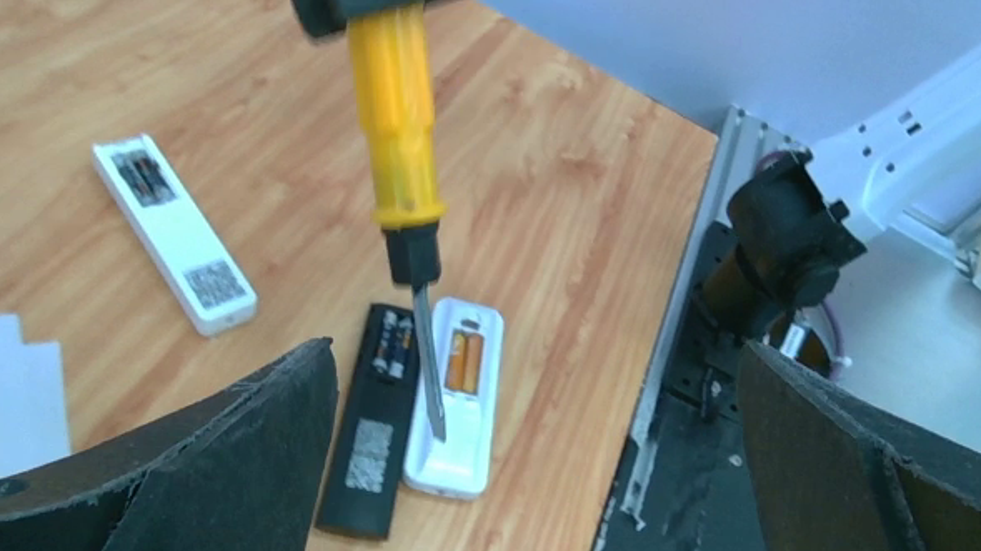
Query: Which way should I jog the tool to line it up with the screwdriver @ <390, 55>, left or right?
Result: left
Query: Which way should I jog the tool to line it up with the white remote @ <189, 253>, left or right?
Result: left
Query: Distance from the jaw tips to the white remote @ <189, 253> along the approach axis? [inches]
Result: 7.7 in
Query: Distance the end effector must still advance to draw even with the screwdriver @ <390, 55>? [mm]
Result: 58 mm
